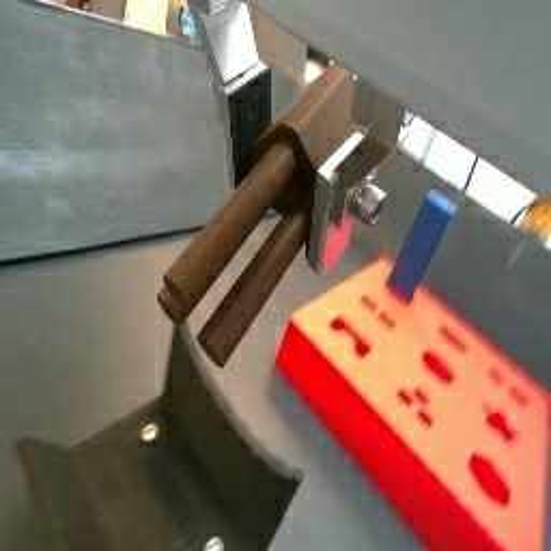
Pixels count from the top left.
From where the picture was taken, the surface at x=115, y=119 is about 15.6 inches away.
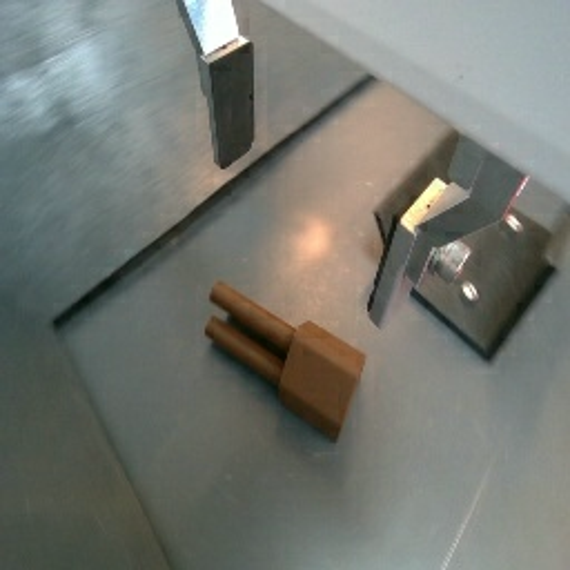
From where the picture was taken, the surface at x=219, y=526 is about 7.5 inches away.
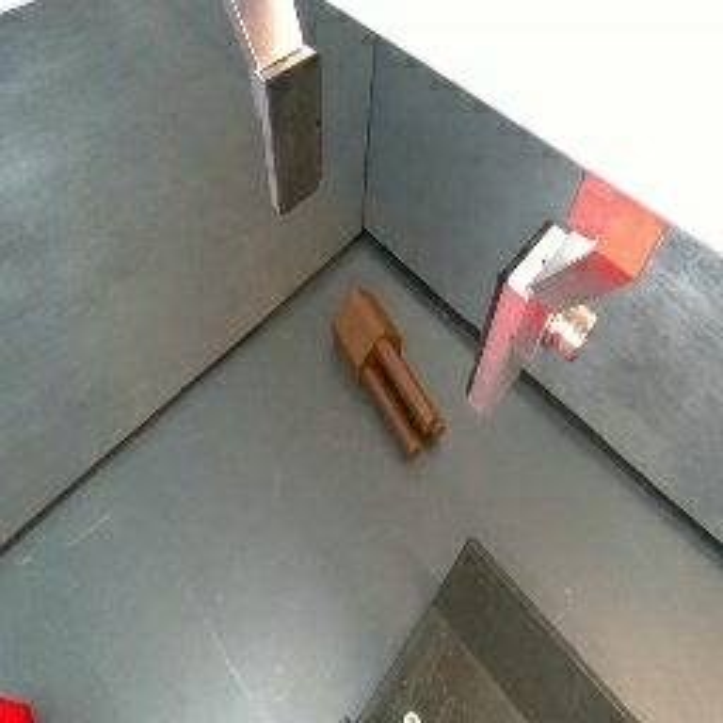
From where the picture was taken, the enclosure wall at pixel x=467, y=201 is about 14.1 inches away.
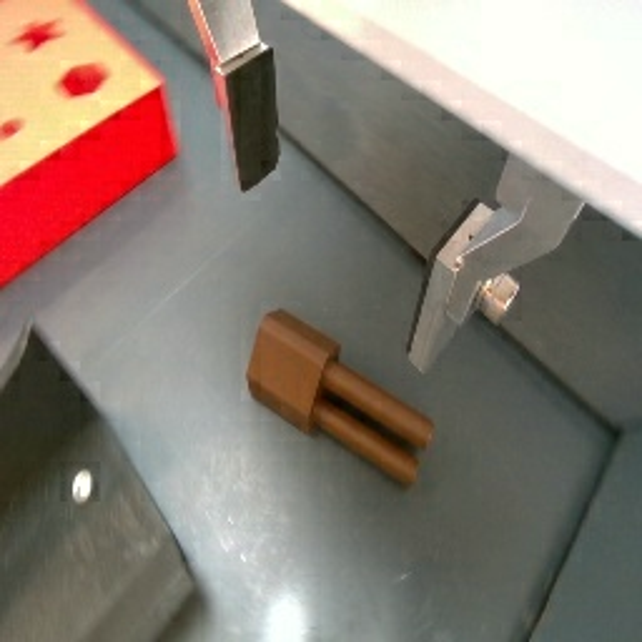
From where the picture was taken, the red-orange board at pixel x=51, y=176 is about 10.3 inches away.
